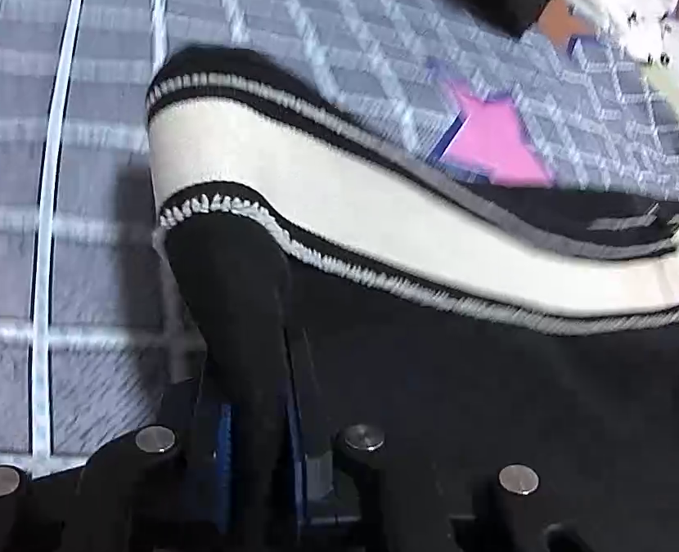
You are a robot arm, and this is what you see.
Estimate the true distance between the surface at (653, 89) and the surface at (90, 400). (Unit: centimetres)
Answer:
Around 65.3 cm.
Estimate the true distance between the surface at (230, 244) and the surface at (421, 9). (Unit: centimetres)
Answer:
Around 31.3 cm.
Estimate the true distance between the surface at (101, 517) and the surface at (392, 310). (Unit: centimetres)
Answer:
Around 12.0 cm.
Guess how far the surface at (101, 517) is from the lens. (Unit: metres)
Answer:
About 0.060 m.
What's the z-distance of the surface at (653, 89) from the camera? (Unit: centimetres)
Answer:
Around 50.8 cm.
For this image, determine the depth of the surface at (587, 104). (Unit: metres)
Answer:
It's 0.425 m away.
